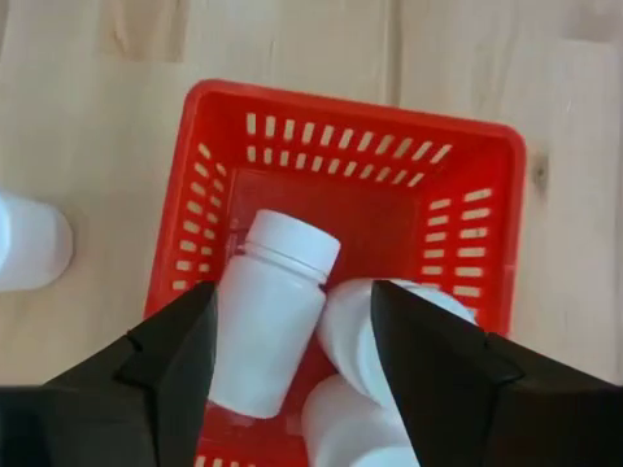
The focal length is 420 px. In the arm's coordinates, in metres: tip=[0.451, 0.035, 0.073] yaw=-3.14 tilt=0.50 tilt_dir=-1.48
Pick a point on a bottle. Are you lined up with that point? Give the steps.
Bottle: at (270, 296)
Going straight down, the gripper lands at: (299, 297)
Offset right in the image ~ -0.010 m
Offset up in the image ~ 0.001 m
Image right, in the arm's axes = (cos(yaw), sin(yaw)) = (cos(-3.14), sin(-3.14)) = (-1.000, -0.002)
Image up, in the arm's axes = (-sin(yaw), cos(yaw)) = (0.002, -1.000)
Move = offset right * image right + offset up * image up = -0.010 * (-1.000, -0.002) + 0.001 * (0.002, -1.000) = (0.010, -0.001) m
Target = tip + move = (0.451, 0.035) + (0.010, -0.001) = (0.461, 0.034) m
Distance to move = sqrt(0.010**2 + (-0.001)**2) = 0.010 m
Lined up (within 0.02 m)? 0.010 < 0.02, so yes
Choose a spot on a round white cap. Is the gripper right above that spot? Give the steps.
Round white cap: at (287, 235)
Going straight down, the gripper lands at: (299, 297)
Offset right in the image ~ -0.004 m
Offset up in the image ~ 0.022 m
Image right, in the arm's axes = (cos(yaw), sin(yaw)) = (cos(-3.14), sin(-3.14)) = (-1.000, -0.002)
Image up, in the arm's axes = (-sin(yaw), cos(yaw)) = (0.002, -1.000)
Move = offset right * image right + offset up * image up = -0.004 * (-1.000, -0.002) + 0.022 * (0.002, -1.000) = (0.004, -0.022) m
Target = tip + move = (0.451, 0.035) + (0.004, -0.022) = (0.455, 0.013) m
Distance to move = sqrt(0.004**2 + (-0.022)**2) = 0.022 m
Lined up (within 0.02 m)? 0.022 >= 0.02, so no
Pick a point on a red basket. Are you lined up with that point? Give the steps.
Red basket: at (397, 177)
Going straight down, the gripper lands at: (299, 297)
Offset right in the image ~ 0.043 m
Offset up in the image ~ 0.051 m
Image right, in the arm's axes = (cos(yaw), sin(yaw)) = (cos(-3.14), sin(-3.14)) = (-1.000, -0.002)
Image up, in the arm's axes = (-sin(yaw), cos(yaw)) = (0.002, -1.000)
Move = offset right * image right + offset up * image up = 0.043 * (-1.000, -0.002) + 0.051 * (0.002, -1.000) = (-0.043, -0.051) m
Target = tip + move = (0.451, 0.035) + (-0.043, -0.051) = (0.408, -0.016) m
Distance to move = sqrt((-0.043)**2 + (-0.051)**2) = 0.067 m
Lined up (within 0.02 m)? 0.067 >= 0.02, so no
